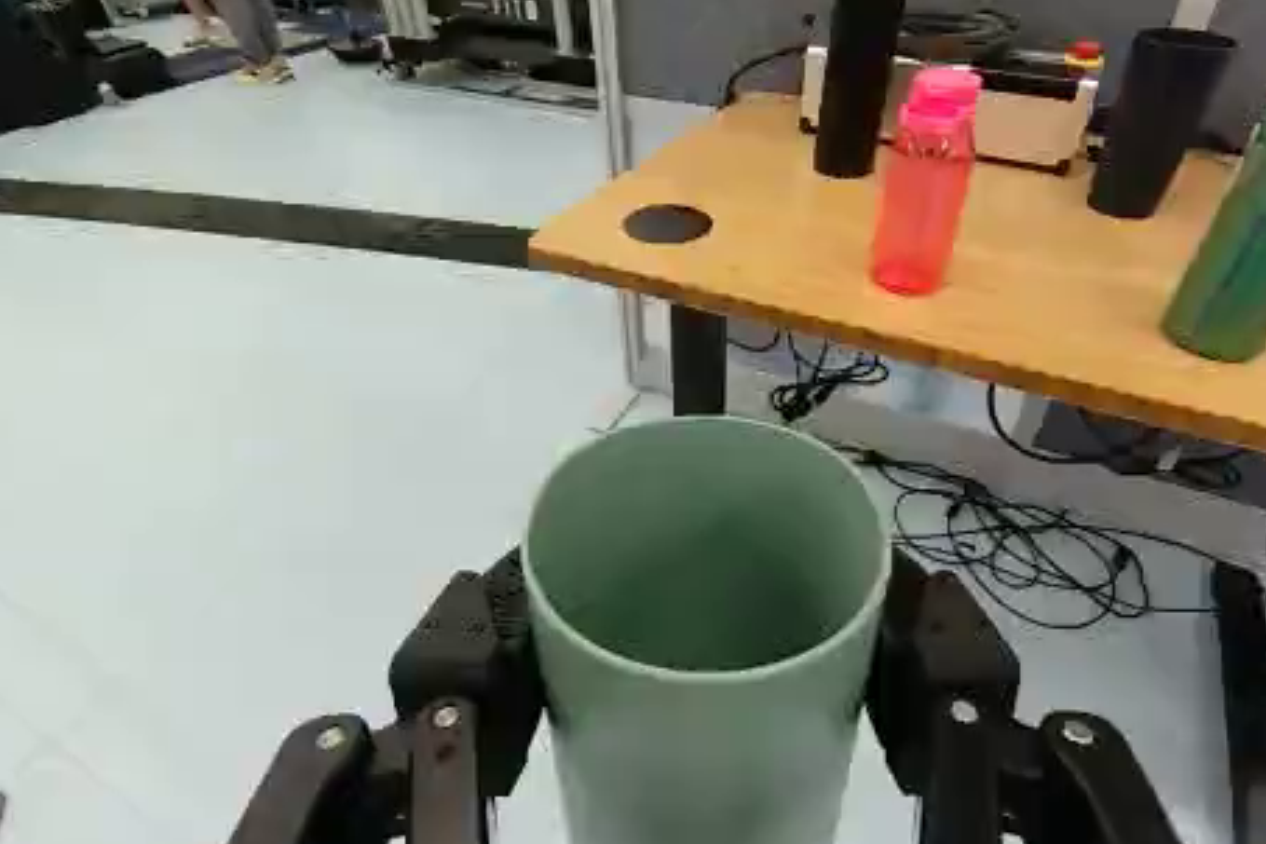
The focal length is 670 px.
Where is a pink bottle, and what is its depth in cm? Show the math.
Position in the image: (929, 157)
Edges: (900, 293), (950, 69)
Apparent span = sqrt((950 - 900)**2 + (293 - 69)**2) = 230 px
True span ~ 17.2 cm
Distance = focal length * true span / apparent span = 670 * 17.2 / 230 = 50.1 cm
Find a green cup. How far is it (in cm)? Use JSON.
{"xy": [705, 554], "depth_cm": 18.3}
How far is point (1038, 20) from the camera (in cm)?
88.7
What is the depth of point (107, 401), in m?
1.556
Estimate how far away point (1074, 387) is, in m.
0.492
